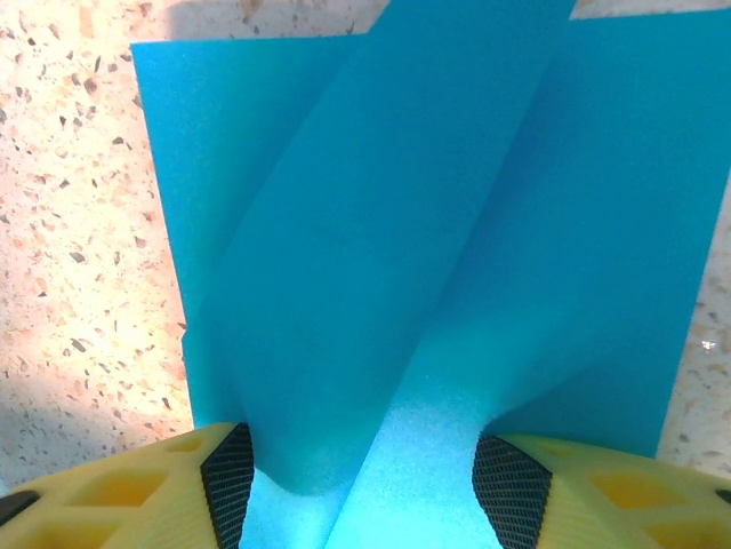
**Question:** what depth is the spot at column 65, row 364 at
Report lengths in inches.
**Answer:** 4.9 in

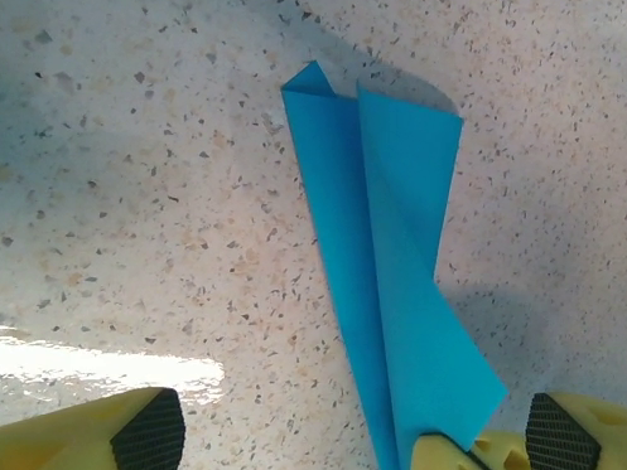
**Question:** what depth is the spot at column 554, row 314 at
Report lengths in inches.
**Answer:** 11.1 in

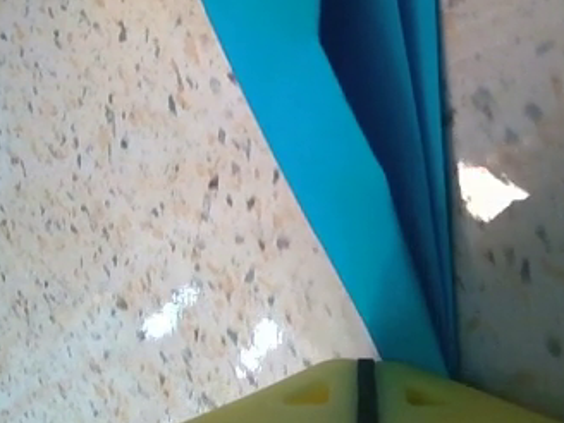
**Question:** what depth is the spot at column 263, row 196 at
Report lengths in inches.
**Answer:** 4.2 in

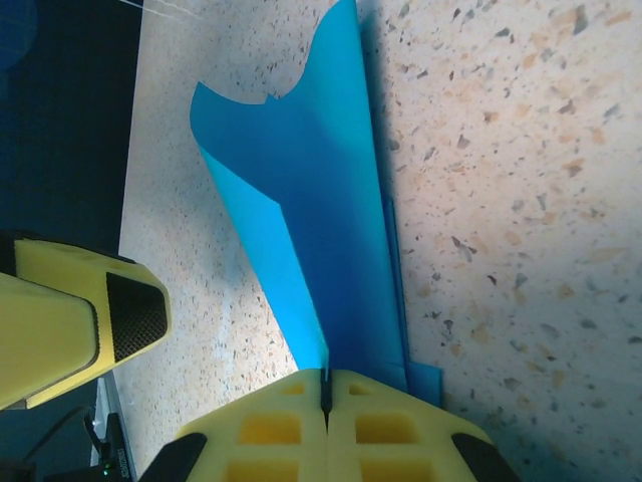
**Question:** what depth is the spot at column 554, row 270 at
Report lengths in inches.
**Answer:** 2.6 in

